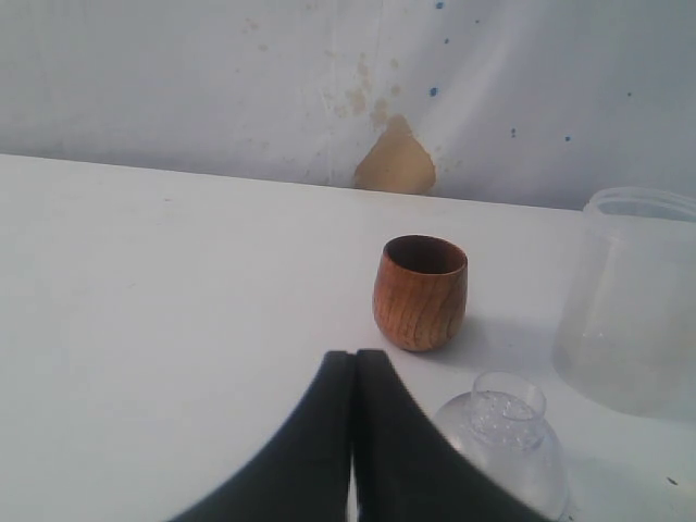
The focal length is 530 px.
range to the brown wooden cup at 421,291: 15.4in.
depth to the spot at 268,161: 30.4in.
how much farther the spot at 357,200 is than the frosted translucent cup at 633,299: 14.5in.
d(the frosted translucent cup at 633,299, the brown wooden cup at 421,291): 5.4in.
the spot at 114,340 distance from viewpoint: 16.7in.
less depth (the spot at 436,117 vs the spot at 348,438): The spot at 348,438.
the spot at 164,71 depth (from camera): 28.6in.
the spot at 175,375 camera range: 15.5in.
